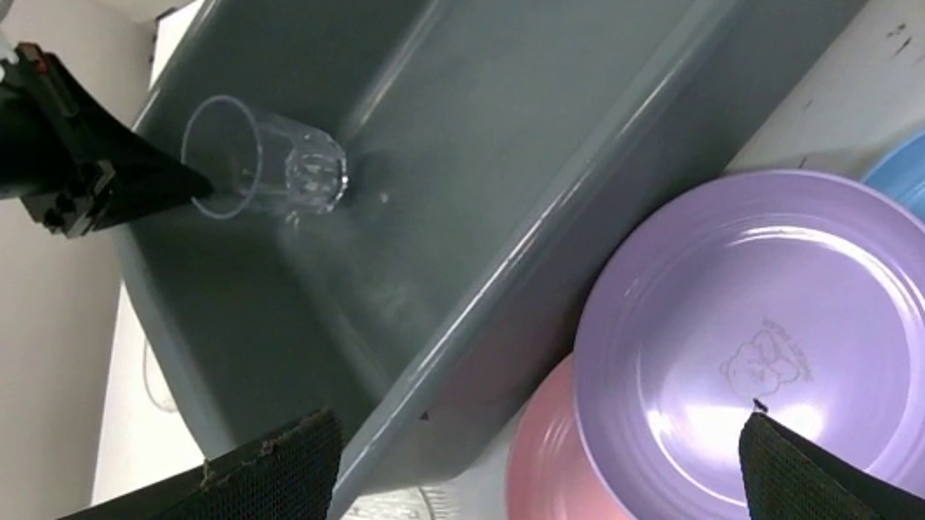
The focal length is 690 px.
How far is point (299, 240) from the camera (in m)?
0.606
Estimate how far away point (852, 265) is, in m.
0.331
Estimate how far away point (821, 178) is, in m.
0.326
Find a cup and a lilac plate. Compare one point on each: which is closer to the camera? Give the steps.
Cup: at (268, 164), depth ≈ 51.6 cm
Lilac plate: at (790, 291), depth ≈ 34.9 cm
Compare the depths: 34.9 < 51.6
Closer to the camera: lilac plate
